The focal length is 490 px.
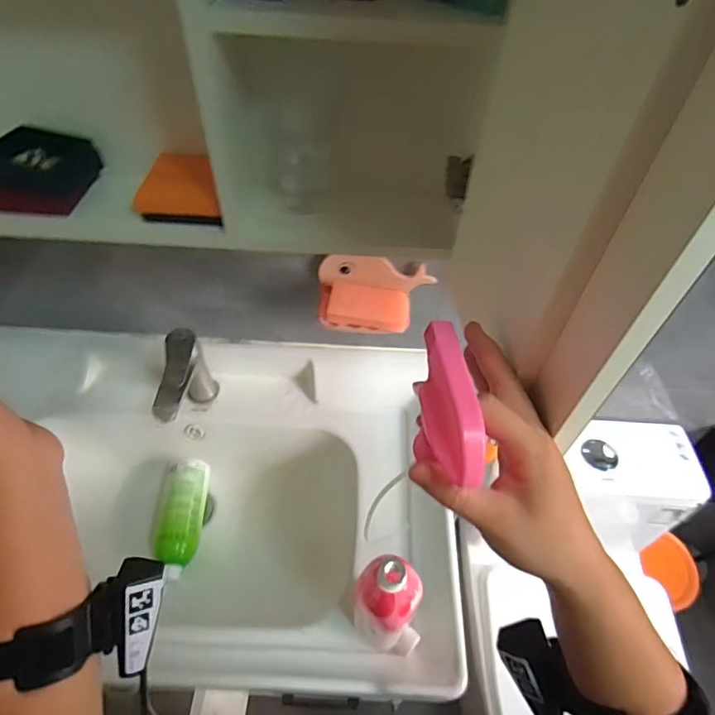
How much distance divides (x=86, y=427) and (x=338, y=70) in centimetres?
68.8

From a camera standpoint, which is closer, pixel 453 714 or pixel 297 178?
pixel 297 178

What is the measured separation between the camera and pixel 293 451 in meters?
0.802

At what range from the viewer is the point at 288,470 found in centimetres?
80.1

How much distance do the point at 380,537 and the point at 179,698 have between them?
31.7 centimetres

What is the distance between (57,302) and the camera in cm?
78.3

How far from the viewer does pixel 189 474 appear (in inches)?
30.17

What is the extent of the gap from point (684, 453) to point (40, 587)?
0.989m

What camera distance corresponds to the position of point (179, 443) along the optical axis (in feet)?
2.604

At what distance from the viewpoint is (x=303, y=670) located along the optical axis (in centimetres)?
55.2

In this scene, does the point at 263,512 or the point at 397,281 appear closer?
the point at 397,281

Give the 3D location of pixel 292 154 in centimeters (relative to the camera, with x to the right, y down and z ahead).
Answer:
(-6.8, -21.4, 51.1)

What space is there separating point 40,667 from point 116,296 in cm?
60.0

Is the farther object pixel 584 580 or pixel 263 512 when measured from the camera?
pixel 263 512

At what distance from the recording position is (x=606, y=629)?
263mm

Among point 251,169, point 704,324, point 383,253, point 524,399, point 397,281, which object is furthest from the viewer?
point 704,324

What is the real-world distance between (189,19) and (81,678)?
1.479 ft

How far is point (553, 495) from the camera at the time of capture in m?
0.273

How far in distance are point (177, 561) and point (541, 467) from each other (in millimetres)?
614

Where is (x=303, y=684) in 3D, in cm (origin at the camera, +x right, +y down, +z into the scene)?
(-6.1, 36.9, 54.8)

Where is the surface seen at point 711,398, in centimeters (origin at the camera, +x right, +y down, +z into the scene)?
(63.7, 7.4, 87.3)

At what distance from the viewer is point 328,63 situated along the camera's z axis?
1.531 ft

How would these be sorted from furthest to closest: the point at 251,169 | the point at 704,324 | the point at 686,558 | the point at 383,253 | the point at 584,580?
the point at 686,558 → the point at 704,324 → the point at 383,253 → the point at 251,169 → the point at 584,580
